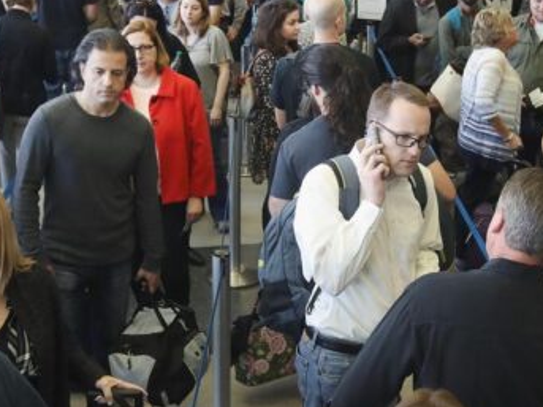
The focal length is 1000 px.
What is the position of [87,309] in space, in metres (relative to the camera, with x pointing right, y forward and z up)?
(-0.80, 4.45, -0.46)

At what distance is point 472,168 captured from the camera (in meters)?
5.69

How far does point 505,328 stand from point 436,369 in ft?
0.66

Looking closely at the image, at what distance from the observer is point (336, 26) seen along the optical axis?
524 centimetres

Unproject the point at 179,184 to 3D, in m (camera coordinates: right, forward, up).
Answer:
(-0.45, 5.04, 0.10)

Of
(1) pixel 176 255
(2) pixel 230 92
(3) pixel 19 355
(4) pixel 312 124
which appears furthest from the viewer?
(2) pixel 230 92

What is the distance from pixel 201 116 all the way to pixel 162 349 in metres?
1.49

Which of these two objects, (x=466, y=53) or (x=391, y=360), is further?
(x=466, y=53)

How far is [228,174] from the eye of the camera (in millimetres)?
6403

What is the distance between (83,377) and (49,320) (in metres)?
0.20

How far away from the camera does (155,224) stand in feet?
14.3

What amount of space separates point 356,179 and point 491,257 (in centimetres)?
70

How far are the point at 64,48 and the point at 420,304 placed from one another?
635cm

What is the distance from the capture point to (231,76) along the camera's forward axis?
6642 mm

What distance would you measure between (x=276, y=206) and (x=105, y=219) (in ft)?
2.36

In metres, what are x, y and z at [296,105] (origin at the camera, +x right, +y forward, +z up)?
(0.14, 5.58, 0.55)

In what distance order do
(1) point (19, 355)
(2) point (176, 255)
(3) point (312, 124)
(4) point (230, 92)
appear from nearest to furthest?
(1) point (19, 355) → (3) point (312, 124) → (2) point (176, 255) → (4) point (230, 92)

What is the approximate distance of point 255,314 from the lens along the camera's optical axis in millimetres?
3925

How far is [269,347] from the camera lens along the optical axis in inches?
178

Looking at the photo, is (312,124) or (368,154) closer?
(368,154)

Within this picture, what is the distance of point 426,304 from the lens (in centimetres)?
249

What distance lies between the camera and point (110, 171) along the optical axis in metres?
4.15

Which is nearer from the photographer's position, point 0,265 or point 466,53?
point 0,265
